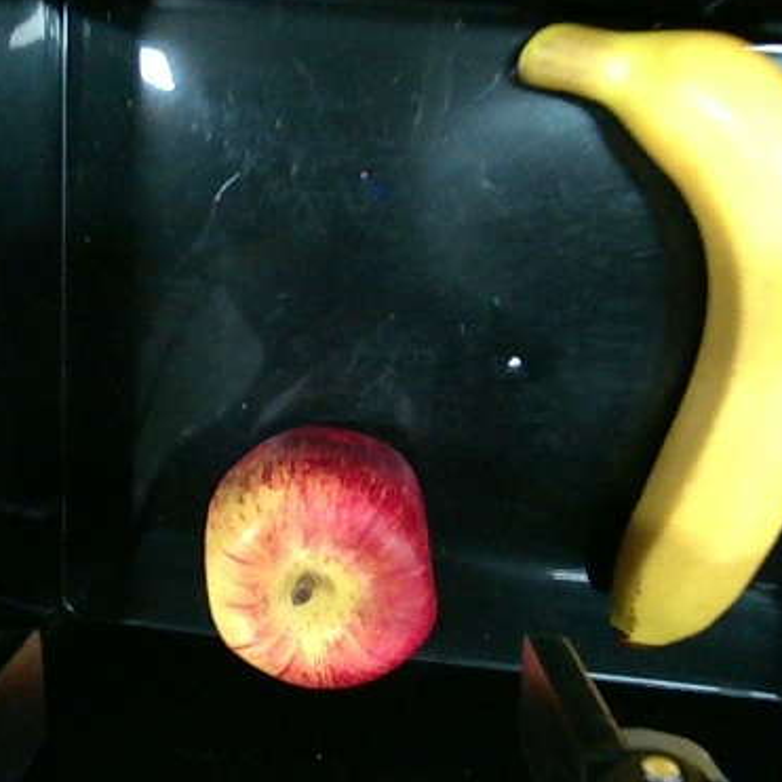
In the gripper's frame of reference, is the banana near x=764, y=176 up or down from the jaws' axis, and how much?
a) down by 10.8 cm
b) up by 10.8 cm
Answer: b)
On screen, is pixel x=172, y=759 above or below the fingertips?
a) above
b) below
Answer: b)
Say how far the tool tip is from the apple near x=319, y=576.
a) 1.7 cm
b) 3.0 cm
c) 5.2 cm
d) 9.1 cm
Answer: c)
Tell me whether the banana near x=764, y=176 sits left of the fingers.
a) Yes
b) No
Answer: b)
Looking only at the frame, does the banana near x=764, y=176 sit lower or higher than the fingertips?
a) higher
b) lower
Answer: a)
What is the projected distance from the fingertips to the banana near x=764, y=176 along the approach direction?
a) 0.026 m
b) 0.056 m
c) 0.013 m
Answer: b)
